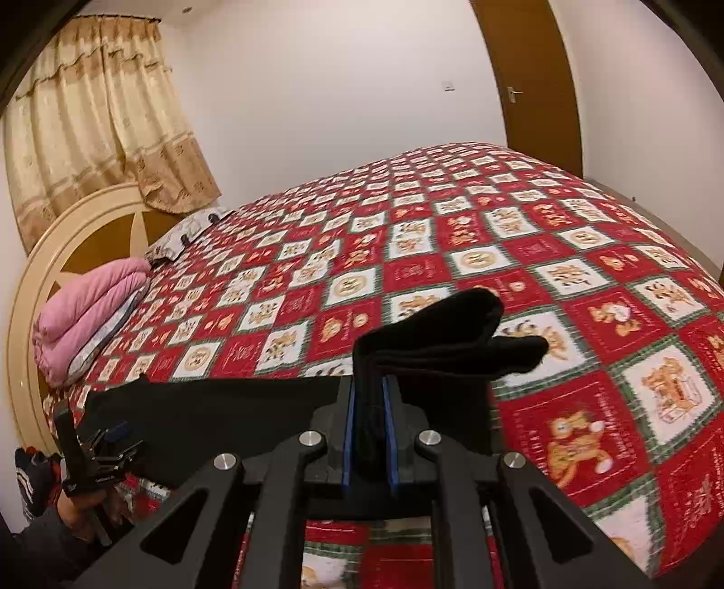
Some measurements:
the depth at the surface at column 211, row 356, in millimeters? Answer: 385
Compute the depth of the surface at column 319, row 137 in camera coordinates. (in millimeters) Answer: 1886
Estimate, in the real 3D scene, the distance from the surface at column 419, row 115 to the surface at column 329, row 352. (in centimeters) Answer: 217.9
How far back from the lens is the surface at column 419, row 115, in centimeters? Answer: 175.7
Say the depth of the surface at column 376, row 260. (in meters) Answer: 0.451
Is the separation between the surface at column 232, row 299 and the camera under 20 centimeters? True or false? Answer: False.
